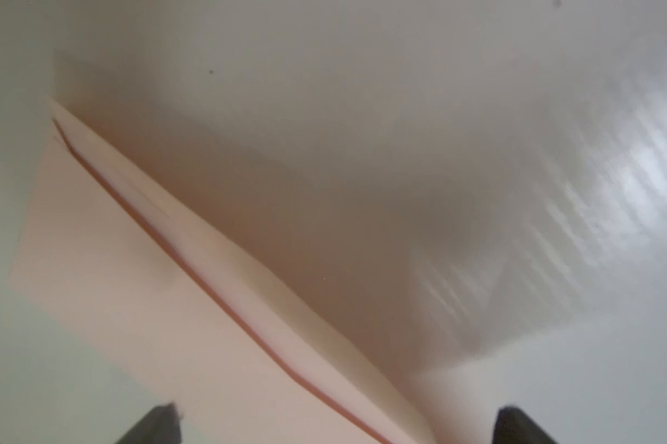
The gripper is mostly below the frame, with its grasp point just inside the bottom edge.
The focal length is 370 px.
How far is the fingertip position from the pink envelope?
93 mm.
